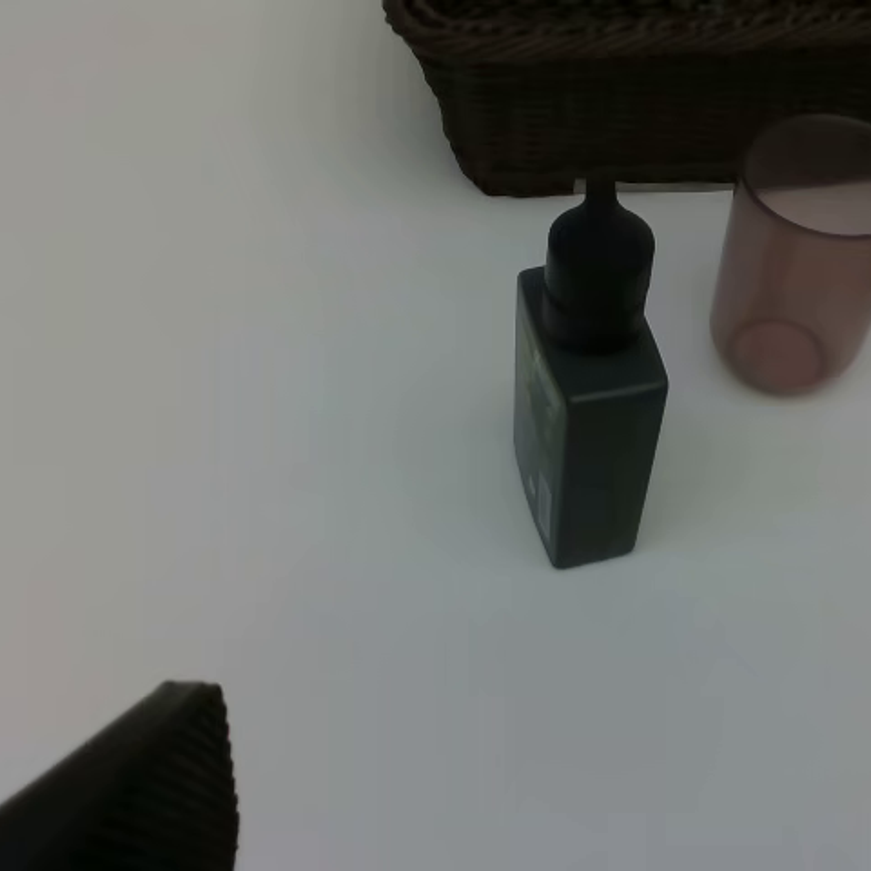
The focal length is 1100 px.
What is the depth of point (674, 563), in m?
0.416
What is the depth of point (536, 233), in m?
0.519
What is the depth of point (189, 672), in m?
0.381
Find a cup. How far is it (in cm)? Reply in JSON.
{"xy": [817, 253], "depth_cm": 38.9}
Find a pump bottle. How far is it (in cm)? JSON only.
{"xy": [590, 427], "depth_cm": 34.2}
